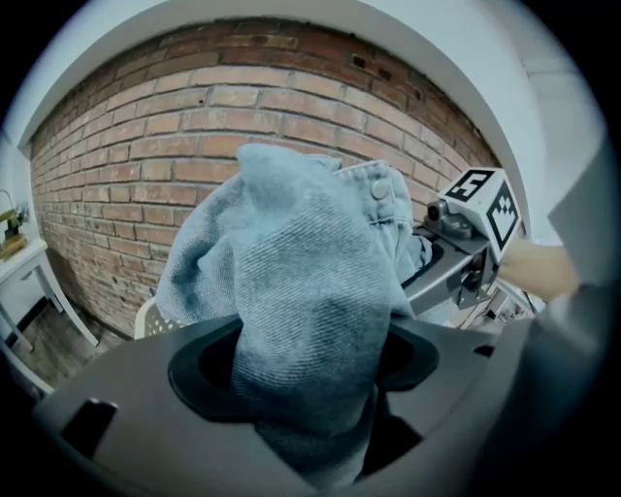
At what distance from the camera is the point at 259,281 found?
0.206ft

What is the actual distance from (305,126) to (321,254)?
1.087ft

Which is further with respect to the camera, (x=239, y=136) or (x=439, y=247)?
(x=239, y=136)

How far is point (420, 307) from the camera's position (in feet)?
0.319

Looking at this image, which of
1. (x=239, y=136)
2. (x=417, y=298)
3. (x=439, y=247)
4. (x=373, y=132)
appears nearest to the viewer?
(x=417, y=298)

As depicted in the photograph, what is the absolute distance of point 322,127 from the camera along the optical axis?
271 mm

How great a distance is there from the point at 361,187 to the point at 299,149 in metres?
0.259

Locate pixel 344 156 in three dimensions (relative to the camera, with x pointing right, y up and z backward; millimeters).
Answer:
(83, 207, -305)

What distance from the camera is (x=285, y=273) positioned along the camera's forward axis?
0.208ft

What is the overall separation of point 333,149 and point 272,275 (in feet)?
1.100

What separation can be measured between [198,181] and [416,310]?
43.5 cm

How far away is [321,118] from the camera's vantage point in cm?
26.3

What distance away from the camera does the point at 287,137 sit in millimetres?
271

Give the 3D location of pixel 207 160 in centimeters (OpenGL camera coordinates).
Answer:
(-22.7, 19.0, -26.0)

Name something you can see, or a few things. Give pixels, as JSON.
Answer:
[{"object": "cloth", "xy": [290, 290]}]

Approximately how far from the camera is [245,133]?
0.831 ft

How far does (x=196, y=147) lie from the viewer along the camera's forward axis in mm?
242

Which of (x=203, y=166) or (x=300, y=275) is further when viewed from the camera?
(x=203, y=166)
